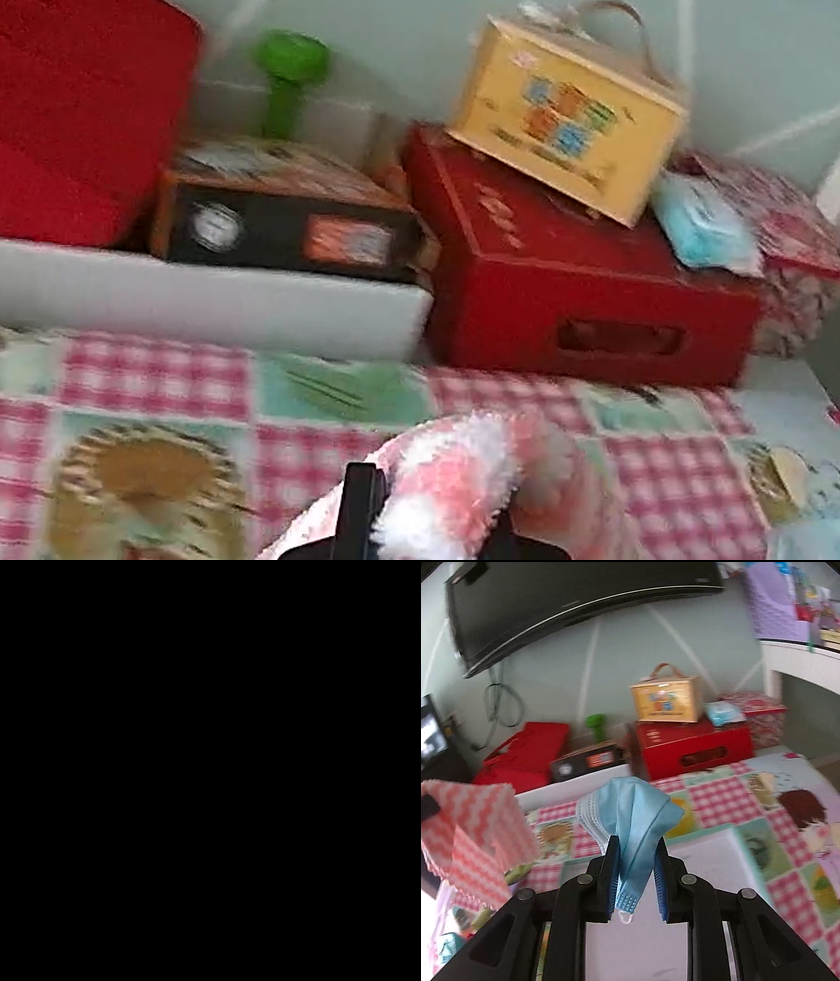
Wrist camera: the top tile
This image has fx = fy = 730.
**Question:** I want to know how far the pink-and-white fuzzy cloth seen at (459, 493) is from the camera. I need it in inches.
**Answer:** 4.0 in

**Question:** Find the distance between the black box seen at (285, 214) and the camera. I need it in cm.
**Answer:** 49.0 cm

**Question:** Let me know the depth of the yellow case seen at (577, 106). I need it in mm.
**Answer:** 646 mm

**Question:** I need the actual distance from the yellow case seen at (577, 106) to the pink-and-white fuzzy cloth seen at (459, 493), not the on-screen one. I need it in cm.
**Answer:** 60.0 cm

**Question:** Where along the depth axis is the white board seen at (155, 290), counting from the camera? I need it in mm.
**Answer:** 483 mm

